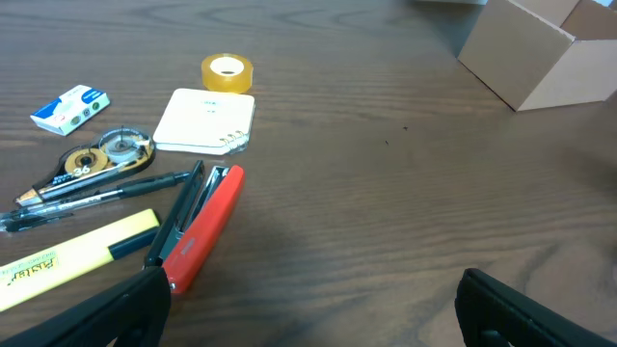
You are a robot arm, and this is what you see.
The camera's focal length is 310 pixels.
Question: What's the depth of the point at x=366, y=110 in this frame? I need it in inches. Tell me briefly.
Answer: The point at x=366, y=110 is at a depth of 14.4 inches.

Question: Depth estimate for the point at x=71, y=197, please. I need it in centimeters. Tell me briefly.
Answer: The estimated depth of the point at x=71, y=197 from the camera is 22.8 centimeters.

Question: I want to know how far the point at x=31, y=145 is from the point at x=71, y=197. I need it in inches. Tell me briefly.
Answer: distance from the point at x=31, y=145 to the point at x=71, y=197 is roughly 3.0 inches

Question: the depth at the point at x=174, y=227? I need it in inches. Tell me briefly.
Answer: The estimated depth of the point at x=174, y=227 from the camera is 8.3 inches.

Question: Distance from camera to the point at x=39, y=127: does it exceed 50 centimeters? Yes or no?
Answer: no

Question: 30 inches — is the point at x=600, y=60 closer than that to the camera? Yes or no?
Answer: yes

